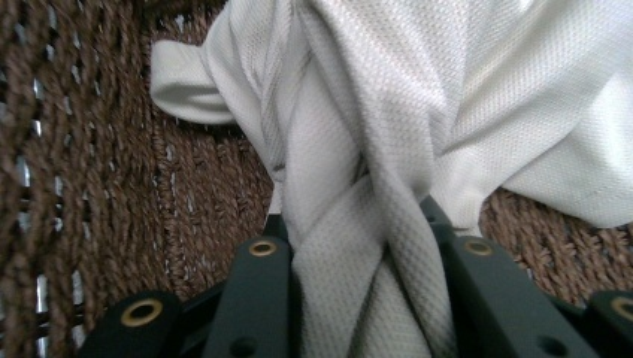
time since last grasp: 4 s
Find which of point (565, 64) and point (214, 51) lies farther from the camera.
point (214, 51)
farther from camera: the cloth located at (387, 112) than point (151, 123)? (yes/no)
no
how far apart point (336, 69) and the cloth located at (387, 112)
~0.6 inches
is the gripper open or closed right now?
mostly closed, pinching something
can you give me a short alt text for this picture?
a black gripper holds a bunched-up pale cloth over a brown woven surface.
From where this photo was taken, how far away is point (336, 69)?
~2.7 inches
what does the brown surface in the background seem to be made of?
it looks like it's woven from brown twisted cord or rope-like strands.
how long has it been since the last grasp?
4 seconds
